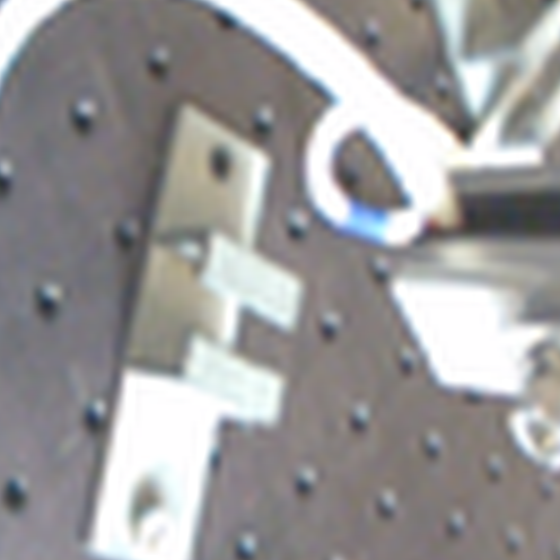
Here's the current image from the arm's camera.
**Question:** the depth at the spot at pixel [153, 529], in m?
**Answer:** around 0.225 metres

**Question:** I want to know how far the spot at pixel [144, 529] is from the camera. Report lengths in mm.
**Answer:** around 221 millimetres

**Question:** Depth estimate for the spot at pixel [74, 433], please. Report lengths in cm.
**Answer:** around 21.7 centimetres

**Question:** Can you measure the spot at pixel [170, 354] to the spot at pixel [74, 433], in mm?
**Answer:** around 28 millimetres

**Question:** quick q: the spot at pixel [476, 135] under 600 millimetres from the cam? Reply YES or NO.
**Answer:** YES

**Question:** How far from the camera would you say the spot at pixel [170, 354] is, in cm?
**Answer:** around 21.3 centimetres

